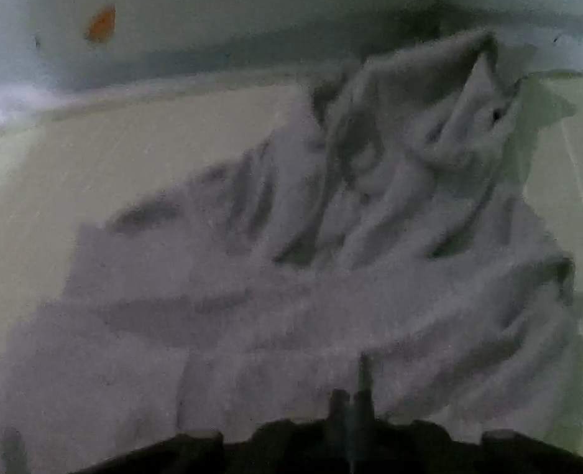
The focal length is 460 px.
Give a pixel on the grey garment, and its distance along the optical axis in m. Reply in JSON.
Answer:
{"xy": [344, 226], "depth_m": 0.247}

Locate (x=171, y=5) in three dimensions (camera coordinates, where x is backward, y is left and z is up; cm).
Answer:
(-38.3, 11.7, 21.5)

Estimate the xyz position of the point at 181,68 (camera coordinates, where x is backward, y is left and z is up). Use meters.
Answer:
(-0.447, 0.116, 0.174)

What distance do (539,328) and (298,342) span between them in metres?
0.105

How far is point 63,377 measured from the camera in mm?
219

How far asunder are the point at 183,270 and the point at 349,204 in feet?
0.326

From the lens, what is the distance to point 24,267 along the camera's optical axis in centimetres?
33.2

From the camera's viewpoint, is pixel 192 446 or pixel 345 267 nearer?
pixel 192 446

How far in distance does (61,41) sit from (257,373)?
1.481 ft

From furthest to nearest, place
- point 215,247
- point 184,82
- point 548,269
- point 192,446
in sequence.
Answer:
point 184,82 → point 215,247 → point 548,269 → point 192,446

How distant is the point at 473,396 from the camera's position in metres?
0.159

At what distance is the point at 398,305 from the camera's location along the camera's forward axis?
7.69 inches

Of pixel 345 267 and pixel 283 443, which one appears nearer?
pixel 283 443

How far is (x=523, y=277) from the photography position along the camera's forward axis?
177 mm

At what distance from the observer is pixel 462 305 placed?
0.565 feet

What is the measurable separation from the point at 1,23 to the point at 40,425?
483 mm

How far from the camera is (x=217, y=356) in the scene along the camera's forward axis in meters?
0.208

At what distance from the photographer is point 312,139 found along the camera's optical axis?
0.288 metres
